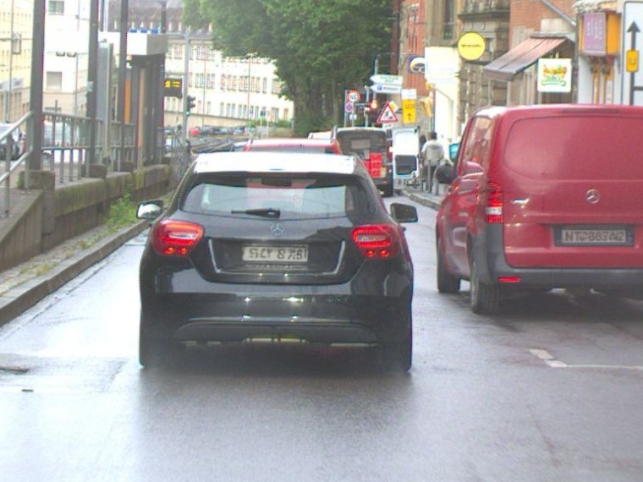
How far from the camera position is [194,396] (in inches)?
698

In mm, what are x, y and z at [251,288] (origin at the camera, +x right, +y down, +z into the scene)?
(-428, 291, 17816)

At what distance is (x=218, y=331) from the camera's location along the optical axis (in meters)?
17.8

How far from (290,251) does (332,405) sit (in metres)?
1.33

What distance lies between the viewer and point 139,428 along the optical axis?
15.4 m

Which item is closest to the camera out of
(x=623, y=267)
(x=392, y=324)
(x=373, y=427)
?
(x=373, y=427)

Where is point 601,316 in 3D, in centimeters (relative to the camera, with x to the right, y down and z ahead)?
(240, 65, 2495)

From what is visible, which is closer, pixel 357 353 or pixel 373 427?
pixel 373 427

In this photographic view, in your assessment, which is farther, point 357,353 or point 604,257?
point 604,257

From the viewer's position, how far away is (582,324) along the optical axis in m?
24.1

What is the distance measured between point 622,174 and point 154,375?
720cm

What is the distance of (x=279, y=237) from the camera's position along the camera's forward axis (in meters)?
17.9

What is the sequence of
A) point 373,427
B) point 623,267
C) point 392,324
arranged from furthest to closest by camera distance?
point 623,267 > point 392,324 > point 373,427

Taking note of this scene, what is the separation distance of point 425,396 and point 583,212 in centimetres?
710

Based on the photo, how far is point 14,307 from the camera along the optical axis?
22327mm

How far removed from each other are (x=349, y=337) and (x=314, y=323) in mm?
242

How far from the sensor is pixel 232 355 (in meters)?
18.0

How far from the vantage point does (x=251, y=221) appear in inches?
705

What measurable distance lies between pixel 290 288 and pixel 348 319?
399 millimetres

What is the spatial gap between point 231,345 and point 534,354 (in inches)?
137

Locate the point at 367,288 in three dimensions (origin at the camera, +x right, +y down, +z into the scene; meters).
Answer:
(0.28, 0.29, 17.79)

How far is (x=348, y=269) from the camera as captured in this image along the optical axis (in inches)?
693
